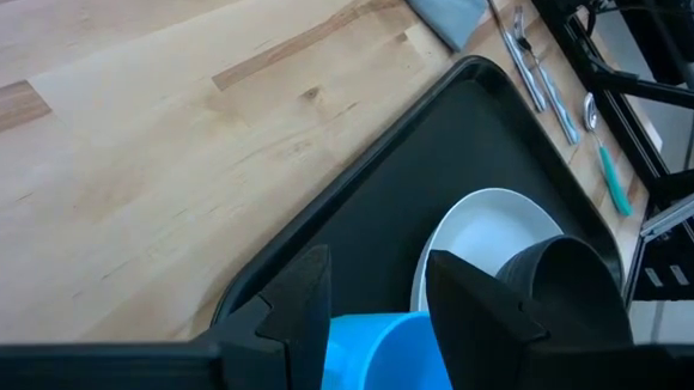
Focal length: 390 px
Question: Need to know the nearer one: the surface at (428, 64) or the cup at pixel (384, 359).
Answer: the cup at pixel (384, 359)

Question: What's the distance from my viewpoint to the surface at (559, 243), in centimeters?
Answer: approx. 31.8cm

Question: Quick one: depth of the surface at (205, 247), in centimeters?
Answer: approx. 24.9cm

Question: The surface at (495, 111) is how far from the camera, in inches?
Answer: approx. 18.3in

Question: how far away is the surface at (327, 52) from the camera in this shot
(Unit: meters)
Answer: approx. 0.348m

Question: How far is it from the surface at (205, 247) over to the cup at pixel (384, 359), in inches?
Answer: approx. 6.1in

